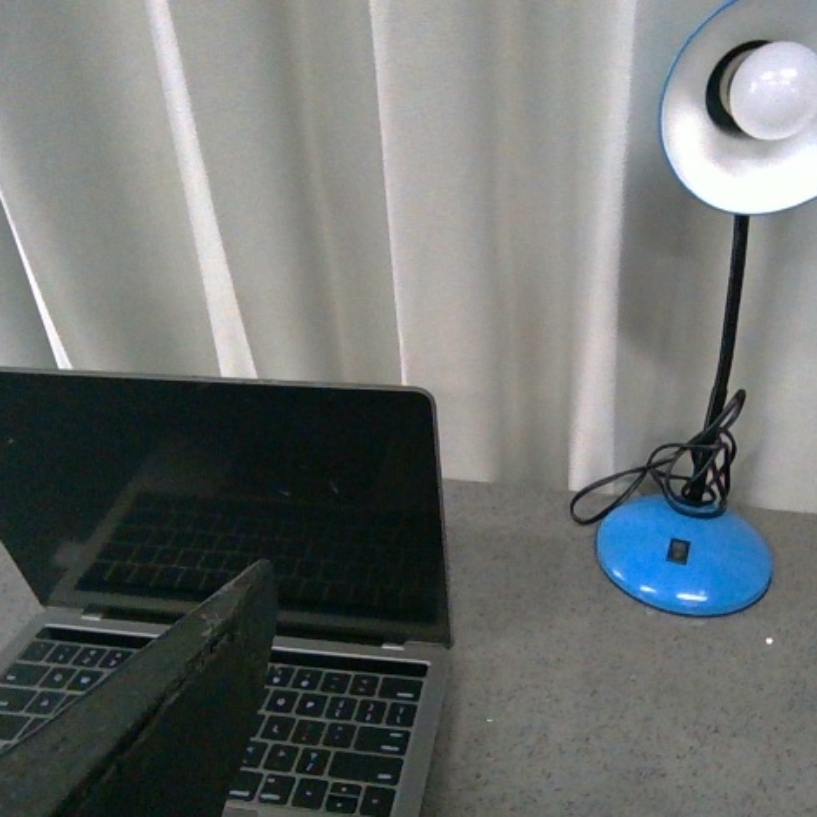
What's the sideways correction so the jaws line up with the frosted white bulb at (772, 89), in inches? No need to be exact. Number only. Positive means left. -5
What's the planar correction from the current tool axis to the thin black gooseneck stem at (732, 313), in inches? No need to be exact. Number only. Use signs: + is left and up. -6, -4
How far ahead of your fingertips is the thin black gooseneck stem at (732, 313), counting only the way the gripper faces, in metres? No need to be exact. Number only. 0.40
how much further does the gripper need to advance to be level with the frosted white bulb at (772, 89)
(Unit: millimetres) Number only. 325
